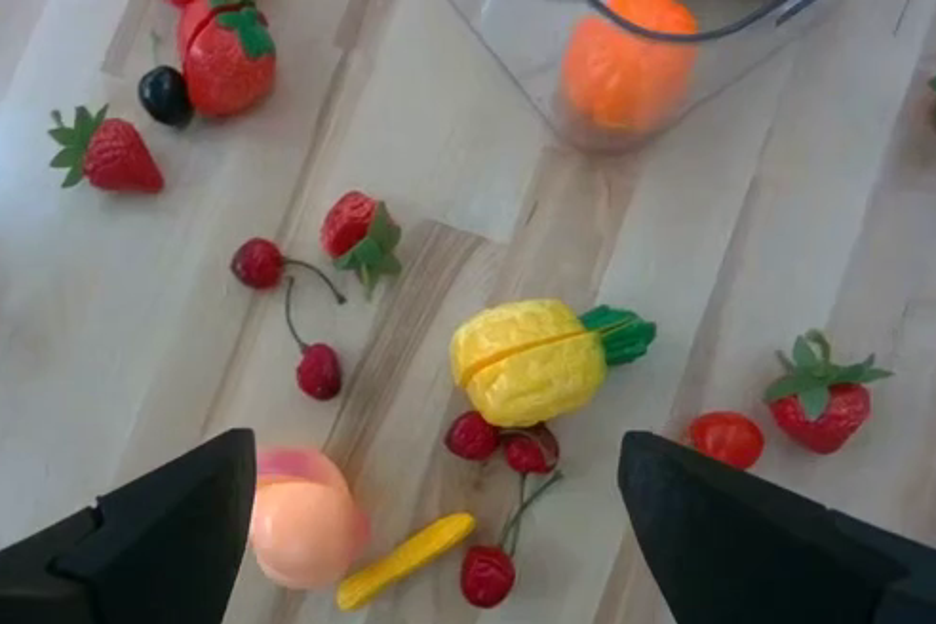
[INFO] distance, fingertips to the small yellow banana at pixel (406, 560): 16.0 centimeters.
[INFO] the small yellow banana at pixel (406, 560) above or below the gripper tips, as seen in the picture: Below.
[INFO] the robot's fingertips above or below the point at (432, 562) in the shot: Above.
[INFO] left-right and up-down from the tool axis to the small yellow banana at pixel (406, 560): 0.1 centimeters left and 11.3 centimeters down.
